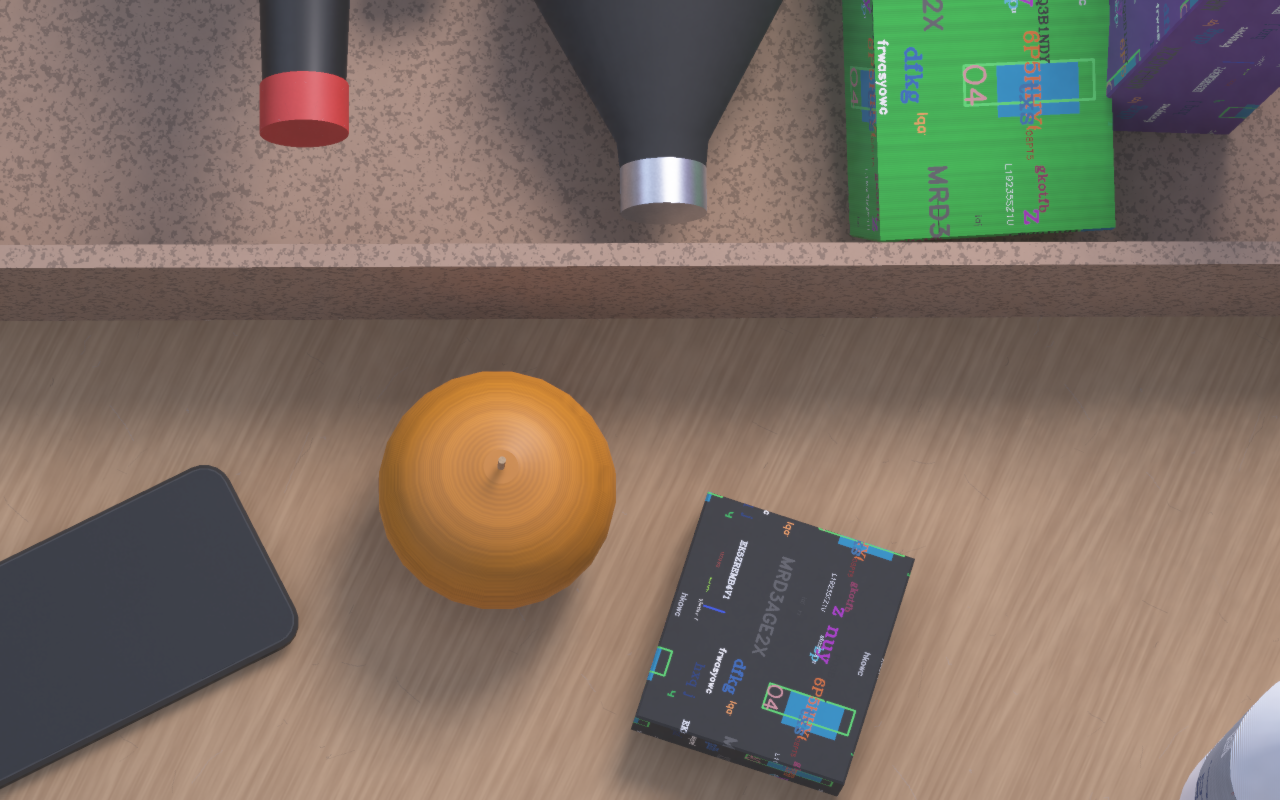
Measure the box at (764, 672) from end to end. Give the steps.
Actual size ≈ 8.6 cm
Edges: (735, 763), (812, 525)
Size in the image = √((812 - 735)² + (763 - 525)²) = 250 px
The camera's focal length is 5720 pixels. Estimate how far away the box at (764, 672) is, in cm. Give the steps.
Depth = focal length × actual size / size in the image = 5720 × 8.6 / 250 = 196.8 cm
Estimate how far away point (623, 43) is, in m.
1.960
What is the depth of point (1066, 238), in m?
2.028
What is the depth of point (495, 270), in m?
1.944
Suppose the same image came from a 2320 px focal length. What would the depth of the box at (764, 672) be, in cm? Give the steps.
Depth = focal length × actual size / size in the image = 2320 × 8.6 / 250 = 79.8 cm
